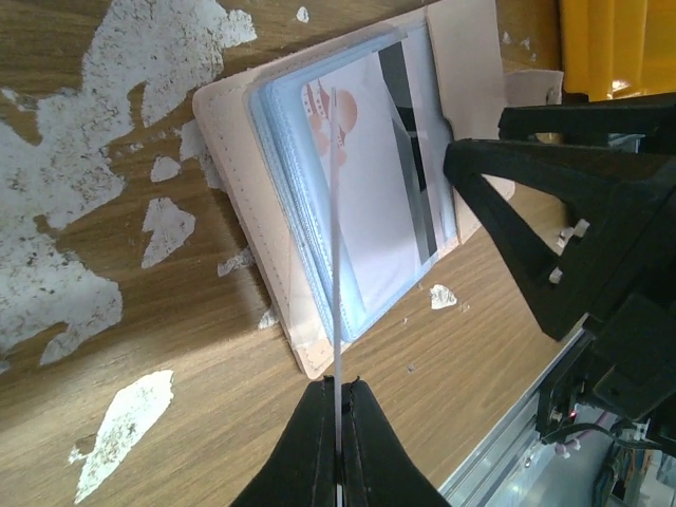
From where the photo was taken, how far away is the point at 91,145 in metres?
0.092

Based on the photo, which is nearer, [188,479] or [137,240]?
[137,240]

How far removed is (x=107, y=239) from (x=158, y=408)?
1.98 inches

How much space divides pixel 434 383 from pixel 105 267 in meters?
0.182

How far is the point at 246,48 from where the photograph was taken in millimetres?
113

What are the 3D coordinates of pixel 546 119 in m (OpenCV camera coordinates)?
(0.086, -0.056, 0.168)

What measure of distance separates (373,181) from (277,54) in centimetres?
5.0

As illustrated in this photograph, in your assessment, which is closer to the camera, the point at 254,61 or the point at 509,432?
the point at 254,61

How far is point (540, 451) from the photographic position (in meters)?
0.403

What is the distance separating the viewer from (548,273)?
146 millimetres

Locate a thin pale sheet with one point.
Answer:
(337, 243)

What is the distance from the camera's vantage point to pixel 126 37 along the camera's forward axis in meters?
0.092

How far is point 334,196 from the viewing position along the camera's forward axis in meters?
0.129

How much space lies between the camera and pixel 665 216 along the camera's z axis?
0.098m

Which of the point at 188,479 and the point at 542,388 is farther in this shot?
the point at 542,388

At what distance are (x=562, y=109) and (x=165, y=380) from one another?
0.171 m

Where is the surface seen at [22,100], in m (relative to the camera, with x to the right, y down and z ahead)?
(-0.063, -0.031, 0.082)

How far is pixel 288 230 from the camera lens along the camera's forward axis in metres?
0.128
